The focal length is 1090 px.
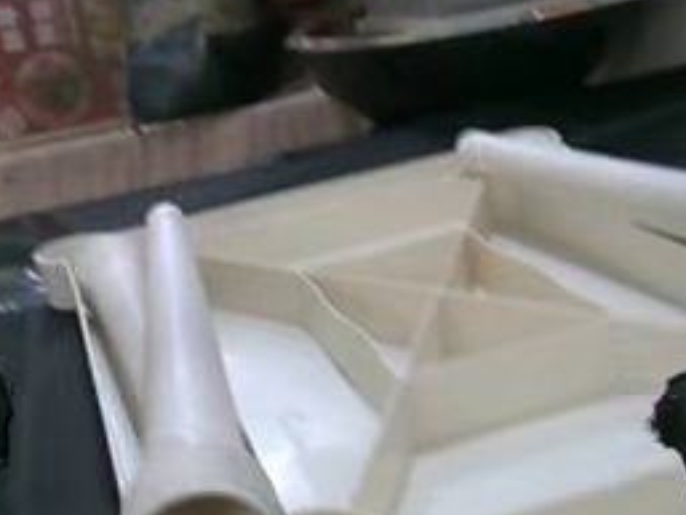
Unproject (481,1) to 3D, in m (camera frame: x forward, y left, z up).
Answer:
(1.042, -0.131, 0.245)

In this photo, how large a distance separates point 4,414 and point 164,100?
4.258 feet

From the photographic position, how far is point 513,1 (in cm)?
104.6

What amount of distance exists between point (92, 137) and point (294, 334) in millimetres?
856

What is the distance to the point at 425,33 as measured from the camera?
40.73 inches

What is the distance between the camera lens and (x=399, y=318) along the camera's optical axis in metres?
0.58

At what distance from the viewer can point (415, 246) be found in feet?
2.14

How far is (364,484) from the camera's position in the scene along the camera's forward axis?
0.40m

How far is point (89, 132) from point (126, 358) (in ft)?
3.00

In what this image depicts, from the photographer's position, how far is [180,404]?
0.41m

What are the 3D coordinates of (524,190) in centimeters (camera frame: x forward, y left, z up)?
(71.2, -11.7, 4.3)

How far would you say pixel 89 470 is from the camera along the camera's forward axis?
1.636 ft

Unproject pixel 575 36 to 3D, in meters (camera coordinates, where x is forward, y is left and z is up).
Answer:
(1.061, -0.223, 0.214)

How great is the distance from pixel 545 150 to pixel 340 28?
21.66 inches

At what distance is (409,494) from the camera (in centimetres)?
43.8

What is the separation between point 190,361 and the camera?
17.85 inches
